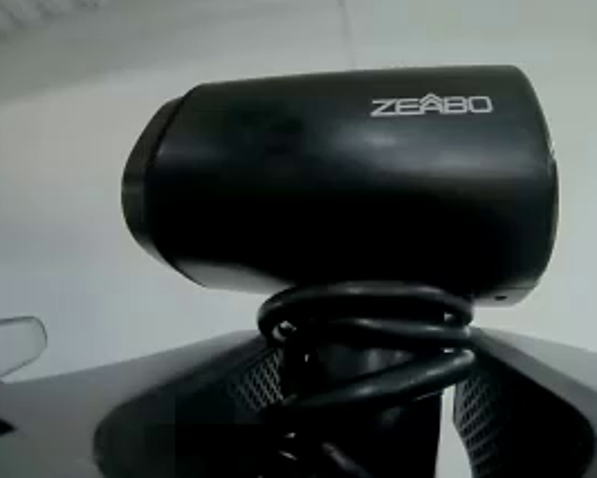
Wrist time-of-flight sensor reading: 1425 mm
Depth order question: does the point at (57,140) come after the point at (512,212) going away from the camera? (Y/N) Y
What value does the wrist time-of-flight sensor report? 1425 mm
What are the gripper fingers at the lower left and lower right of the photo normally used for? Grasping and holding objects
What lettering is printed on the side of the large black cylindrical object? ZEABO
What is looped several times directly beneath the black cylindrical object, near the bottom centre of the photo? A black cord
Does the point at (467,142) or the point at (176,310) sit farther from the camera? The point at (176,310), by depth.
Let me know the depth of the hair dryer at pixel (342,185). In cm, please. The camera is 8.2 centimetres from the hair dryer at pixel (342,185).
